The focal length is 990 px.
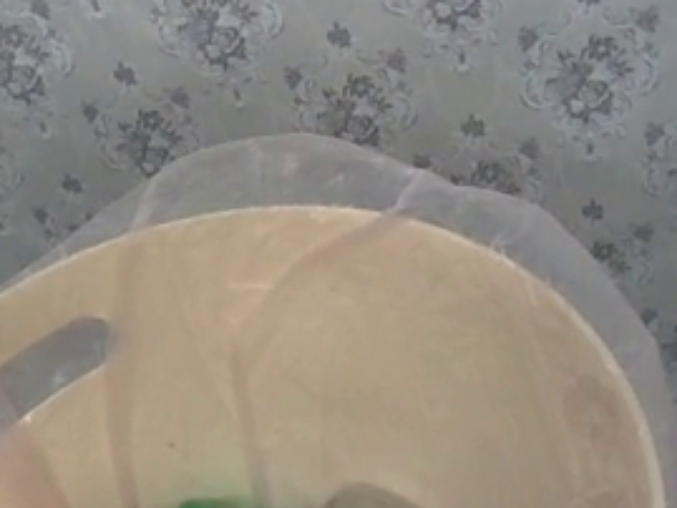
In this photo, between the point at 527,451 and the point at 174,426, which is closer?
the point at 527,451

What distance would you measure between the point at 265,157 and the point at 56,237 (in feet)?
0.936

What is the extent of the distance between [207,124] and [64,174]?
97mm

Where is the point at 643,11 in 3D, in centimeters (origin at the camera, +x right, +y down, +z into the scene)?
(13.8, -11.1, 49.0)

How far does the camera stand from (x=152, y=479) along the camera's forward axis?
43.6cm

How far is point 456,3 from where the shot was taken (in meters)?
0.491

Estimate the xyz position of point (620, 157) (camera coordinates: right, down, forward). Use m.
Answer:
(0.144, -0.049, 0.544)

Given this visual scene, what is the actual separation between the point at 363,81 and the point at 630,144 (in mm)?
141

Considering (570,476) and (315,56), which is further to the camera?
(315,56)

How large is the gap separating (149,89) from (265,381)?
0.639ft

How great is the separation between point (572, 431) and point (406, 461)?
12.1 cm

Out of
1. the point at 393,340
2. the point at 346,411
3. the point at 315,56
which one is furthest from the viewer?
the point at 315,56

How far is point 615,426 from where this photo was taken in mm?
279

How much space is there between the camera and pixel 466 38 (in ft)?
1.651

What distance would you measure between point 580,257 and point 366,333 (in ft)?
0.346

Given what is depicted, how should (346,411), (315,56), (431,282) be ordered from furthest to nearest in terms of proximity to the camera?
(315,56) → (346,411) → (431,282)

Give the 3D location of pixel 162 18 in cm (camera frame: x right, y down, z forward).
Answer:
(-9.0, -11.9, 50.2)

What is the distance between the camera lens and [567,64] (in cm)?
51.0

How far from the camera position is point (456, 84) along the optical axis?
52.0cm

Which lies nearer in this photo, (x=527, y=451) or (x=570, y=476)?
(x=570, y=476)

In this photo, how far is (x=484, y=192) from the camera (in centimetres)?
33.1

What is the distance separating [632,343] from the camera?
283 mm

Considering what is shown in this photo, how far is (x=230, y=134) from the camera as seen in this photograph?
54.7cm
